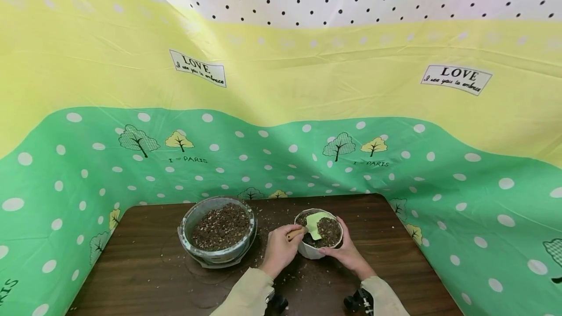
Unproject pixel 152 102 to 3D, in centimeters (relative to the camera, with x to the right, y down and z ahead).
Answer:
(-28.9, -14.9, 48.9)

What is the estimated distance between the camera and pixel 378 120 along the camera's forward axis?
0.57m

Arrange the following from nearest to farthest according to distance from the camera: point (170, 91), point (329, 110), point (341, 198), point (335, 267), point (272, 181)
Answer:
point (170, 91), point (329, 110), point (335, 267), point (272, 181), point (341, 198)

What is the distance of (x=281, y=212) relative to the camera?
29.85 inches

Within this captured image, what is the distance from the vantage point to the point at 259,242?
674 millimetres

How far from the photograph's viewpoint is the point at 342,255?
0.51 meters

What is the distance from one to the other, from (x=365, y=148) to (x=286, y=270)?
475mm

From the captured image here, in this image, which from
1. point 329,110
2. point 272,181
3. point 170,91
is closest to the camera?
point 170,91

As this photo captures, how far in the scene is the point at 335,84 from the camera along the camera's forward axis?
0.49 m

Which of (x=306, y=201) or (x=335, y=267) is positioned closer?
(x=335, y=267)

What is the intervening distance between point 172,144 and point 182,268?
1.318ft

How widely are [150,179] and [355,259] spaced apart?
0.67m

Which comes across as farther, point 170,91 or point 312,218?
point 312,218

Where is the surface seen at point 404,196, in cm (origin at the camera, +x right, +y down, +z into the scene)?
(46.0, 14.7, 72.0)

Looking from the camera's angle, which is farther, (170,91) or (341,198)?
(341,198)

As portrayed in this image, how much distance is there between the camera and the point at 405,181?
67.6cm

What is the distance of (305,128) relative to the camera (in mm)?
573

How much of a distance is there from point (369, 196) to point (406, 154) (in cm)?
28.6

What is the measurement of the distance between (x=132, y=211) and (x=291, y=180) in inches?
23.49

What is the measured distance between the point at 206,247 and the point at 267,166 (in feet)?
1.03

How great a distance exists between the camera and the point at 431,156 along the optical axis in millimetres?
533

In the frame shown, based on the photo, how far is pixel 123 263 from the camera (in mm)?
600

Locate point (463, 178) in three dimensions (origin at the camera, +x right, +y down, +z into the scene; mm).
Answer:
(474, 54, 513)
